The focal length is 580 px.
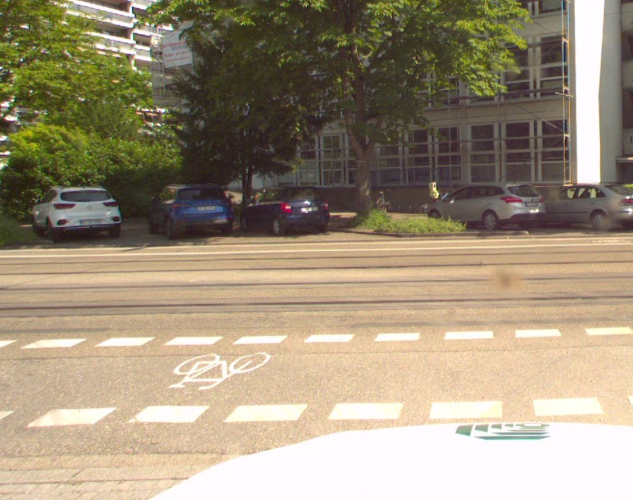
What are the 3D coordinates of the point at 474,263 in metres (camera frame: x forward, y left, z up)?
(10.28, -2.86, -0.27)

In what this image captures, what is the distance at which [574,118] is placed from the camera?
22.7 meters

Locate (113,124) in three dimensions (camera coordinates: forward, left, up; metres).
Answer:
(49.84, 14.38, 9.53)

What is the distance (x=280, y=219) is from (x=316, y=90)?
5956mm

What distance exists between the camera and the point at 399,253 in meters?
12.6

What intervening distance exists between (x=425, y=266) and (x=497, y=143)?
17.4 meters

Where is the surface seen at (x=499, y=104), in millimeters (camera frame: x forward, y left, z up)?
(25224, -8346, 6603)

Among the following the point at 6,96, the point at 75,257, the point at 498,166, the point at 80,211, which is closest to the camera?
the point at 75,257

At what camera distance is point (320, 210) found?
18.3m

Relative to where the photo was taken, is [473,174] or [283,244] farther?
[473,174]

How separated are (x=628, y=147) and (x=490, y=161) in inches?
382

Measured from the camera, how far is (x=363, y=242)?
16.0 meters

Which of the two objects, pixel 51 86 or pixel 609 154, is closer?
pixel 51 86

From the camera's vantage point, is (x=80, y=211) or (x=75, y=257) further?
(x=80, y=211)

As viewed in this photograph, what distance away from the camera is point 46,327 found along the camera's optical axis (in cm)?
792

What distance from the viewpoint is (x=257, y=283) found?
9680 millimetres

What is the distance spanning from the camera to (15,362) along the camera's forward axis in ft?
21.4

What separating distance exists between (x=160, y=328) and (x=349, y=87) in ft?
41.8

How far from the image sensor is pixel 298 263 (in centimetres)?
1172

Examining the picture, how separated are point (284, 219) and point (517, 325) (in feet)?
41.2

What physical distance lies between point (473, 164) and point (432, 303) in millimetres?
20745

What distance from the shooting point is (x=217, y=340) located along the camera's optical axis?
657 cm

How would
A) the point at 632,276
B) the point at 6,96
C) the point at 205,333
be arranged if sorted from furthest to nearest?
the point at 6,96
the point at 632,276
the point at 205,333
